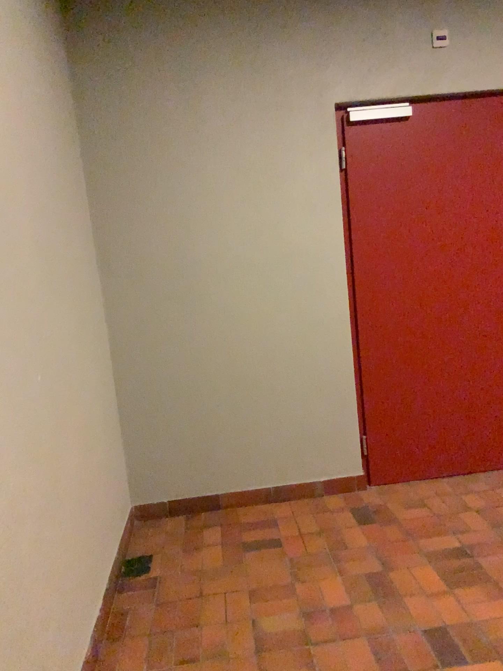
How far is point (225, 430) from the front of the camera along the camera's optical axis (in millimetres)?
3176

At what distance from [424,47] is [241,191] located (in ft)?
4.11

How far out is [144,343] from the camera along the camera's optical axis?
307 cm

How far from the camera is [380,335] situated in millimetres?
3211

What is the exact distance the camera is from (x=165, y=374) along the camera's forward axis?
3107 mm

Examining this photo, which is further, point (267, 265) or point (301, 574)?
point (267, 265)

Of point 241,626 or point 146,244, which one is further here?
point 146,244

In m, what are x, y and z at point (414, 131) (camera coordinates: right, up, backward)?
(0.90, 1.09, -3.07)

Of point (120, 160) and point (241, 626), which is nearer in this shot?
point (241, 626)

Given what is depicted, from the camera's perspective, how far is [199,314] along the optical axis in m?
3.08

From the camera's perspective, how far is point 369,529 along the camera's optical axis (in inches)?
110

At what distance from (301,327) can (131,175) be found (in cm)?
124

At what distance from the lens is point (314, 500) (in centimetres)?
317

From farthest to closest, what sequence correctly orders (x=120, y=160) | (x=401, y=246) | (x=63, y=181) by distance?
(x=401, y=246)
(x=120, y=160)
(x=63, y=181)

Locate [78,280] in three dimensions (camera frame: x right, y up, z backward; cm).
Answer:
(-78, 22, -253)

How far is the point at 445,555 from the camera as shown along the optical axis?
8.24 ft

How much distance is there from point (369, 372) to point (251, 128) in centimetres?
151

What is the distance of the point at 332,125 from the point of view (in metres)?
3.01

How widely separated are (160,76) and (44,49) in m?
0.66

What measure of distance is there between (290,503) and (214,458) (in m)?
0.50

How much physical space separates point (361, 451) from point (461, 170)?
170 centimetres

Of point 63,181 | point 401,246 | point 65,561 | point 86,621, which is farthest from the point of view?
point 401,246

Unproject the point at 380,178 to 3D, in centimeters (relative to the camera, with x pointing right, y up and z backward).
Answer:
(72, 83, -309)
